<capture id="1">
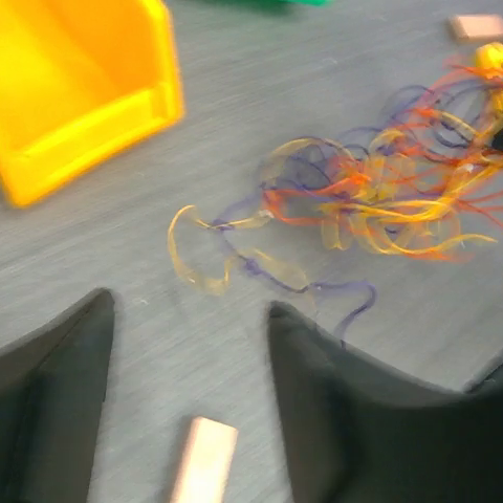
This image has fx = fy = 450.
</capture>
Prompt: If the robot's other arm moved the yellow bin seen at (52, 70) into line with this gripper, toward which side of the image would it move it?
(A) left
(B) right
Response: (B)

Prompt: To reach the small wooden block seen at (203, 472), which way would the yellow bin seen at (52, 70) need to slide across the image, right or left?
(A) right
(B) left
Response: (A)

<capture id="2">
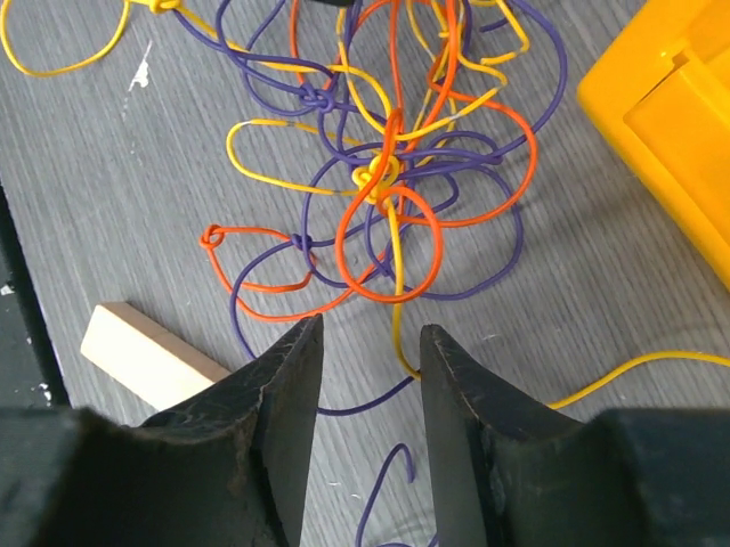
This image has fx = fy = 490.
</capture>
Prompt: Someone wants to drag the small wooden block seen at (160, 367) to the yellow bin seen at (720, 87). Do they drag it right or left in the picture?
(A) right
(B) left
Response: (A)

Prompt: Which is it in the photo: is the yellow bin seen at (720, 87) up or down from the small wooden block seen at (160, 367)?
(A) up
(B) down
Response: (A)

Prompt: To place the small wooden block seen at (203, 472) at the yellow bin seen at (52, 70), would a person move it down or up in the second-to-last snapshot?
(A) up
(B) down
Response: (A)

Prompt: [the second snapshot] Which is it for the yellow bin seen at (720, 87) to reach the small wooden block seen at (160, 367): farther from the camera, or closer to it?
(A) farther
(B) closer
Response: (A)

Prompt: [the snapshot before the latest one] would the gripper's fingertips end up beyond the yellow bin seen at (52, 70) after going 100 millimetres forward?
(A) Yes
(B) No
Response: (B)

